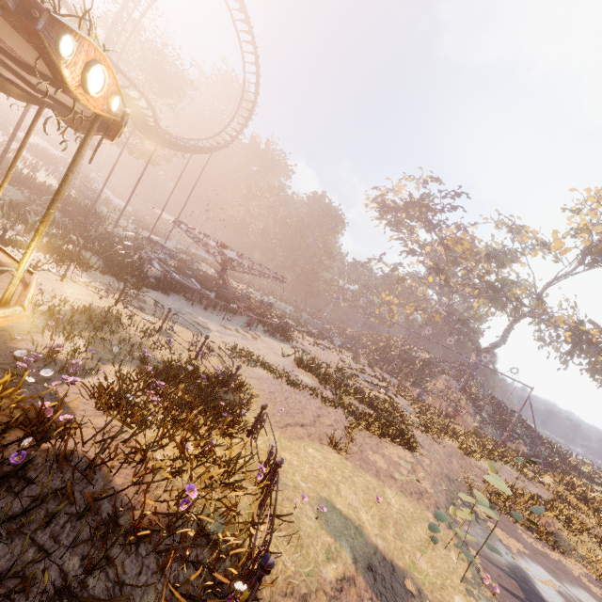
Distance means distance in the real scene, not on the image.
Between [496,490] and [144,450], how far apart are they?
16.8 meters

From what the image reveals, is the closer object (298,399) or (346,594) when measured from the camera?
(346,594)

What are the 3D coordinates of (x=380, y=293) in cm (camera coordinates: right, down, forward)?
(2053, -182, 7775)

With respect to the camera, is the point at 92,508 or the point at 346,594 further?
the point at 346,594

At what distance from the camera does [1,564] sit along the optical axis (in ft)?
8.57

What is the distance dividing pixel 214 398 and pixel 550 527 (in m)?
15.4

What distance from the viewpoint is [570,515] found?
14016 millimetres

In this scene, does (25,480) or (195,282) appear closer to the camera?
(25,480)

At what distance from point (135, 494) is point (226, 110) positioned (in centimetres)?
8903

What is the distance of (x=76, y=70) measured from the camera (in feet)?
11.4

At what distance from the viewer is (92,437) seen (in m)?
4.20

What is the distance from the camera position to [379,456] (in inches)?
405

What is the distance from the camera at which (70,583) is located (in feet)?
8.34

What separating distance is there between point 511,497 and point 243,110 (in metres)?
91.0

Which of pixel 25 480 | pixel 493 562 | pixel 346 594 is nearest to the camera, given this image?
pixel 25 480

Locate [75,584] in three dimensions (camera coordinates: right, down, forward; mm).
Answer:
(-2020, 2543, 2699)

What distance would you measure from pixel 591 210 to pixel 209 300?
51417 mm

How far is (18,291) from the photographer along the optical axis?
541 cm

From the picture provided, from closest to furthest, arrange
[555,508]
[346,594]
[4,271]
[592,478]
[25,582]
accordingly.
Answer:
[25,582]
[346,594]
[4,271]
[555,508]
[592,478]

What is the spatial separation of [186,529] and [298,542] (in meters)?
2.41

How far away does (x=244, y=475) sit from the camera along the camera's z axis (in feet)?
17.9

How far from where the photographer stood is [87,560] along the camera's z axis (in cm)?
288

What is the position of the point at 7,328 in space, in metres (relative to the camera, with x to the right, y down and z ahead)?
(-7.03, 0.66, 7.20)
